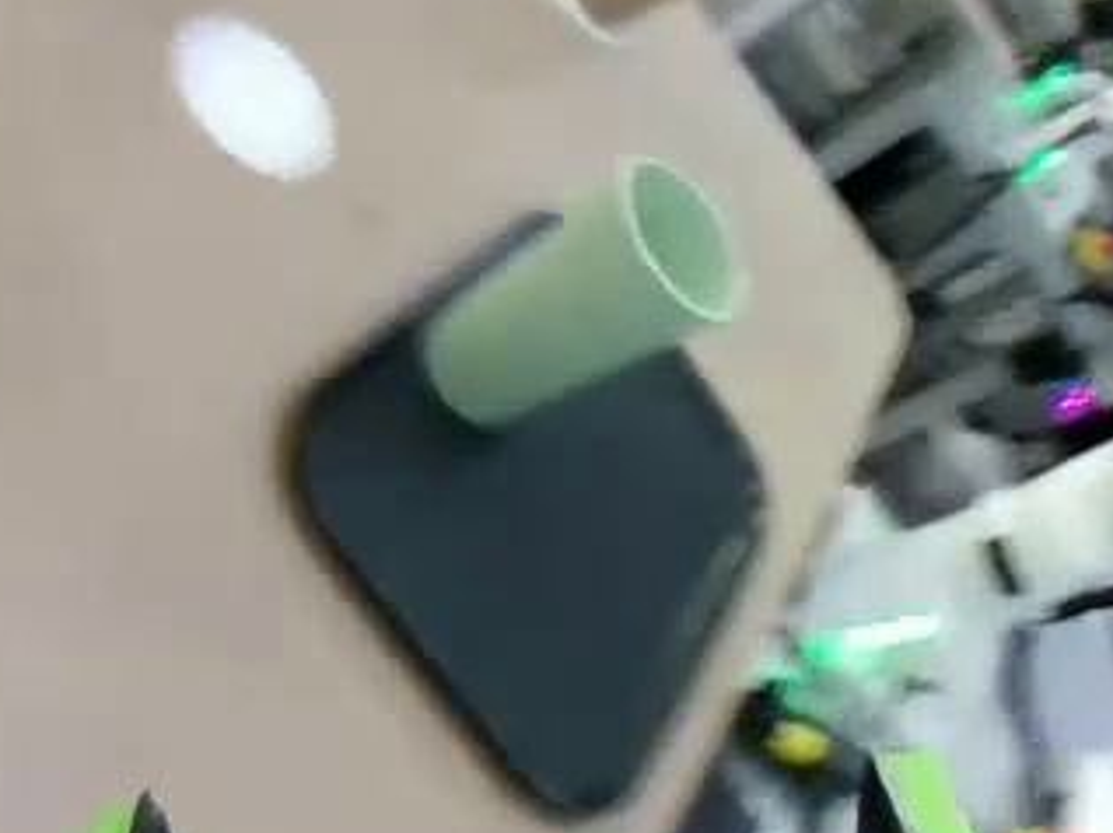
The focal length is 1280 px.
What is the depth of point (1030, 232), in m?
2.312
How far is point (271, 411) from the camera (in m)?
0.598
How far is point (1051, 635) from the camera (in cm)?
227.9
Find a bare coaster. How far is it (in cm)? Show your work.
Location: (250, 96)
Opposite edges: (181, 25), (324, 168)
Size in the image = sqrt((324 - 181)^2 + (168 - 25)^2) = 202 px
Physical size ≈ 11.2 cm
Depth = focal length * physical size / size in the image = 1280 * 11.2 / 202 = 71.0 cm
